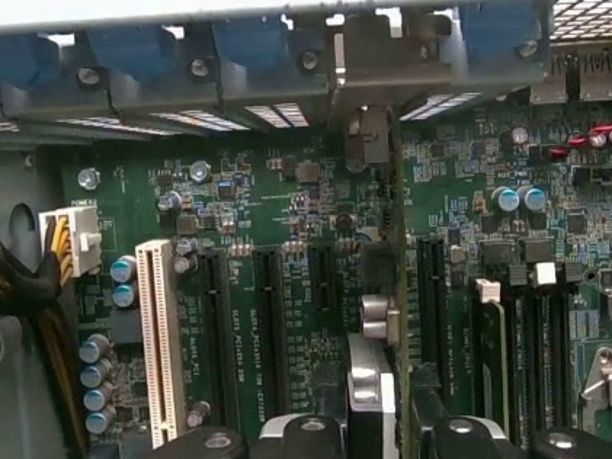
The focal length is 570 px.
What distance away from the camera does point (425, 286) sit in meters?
0.214

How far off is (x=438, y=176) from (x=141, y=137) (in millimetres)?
108

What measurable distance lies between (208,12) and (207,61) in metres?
0.040

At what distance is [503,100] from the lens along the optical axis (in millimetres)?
206

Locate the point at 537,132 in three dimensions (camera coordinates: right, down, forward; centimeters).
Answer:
(8.7, -3.6, 20.9)

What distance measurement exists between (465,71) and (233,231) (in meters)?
0.131

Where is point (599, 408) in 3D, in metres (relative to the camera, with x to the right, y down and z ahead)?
(0.115, 0.070, 0.220)

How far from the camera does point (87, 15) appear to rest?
0.213ft

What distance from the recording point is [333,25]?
10.4 centimetres

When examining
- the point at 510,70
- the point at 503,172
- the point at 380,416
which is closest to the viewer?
the point at 510,70

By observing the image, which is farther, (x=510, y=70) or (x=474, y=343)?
(x=474, y=343)

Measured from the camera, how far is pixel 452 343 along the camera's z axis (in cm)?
22.0

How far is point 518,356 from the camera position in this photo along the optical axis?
217mm

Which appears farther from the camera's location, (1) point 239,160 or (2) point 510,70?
(1) point 239,160

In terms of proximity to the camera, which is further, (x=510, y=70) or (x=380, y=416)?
(x=380, y=416)

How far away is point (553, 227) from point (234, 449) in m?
0.161

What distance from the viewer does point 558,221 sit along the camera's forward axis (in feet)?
0.699

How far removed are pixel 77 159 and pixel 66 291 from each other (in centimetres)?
4.9

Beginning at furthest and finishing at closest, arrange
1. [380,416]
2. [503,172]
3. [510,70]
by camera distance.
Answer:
[503,172] → [380,416] → [510,70]

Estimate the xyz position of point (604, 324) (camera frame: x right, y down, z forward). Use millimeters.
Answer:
(116, 37, 217)

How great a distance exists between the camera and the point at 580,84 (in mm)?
193

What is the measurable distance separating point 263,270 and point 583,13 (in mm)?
130

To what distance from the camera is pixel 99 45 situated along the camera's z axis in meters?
0.093
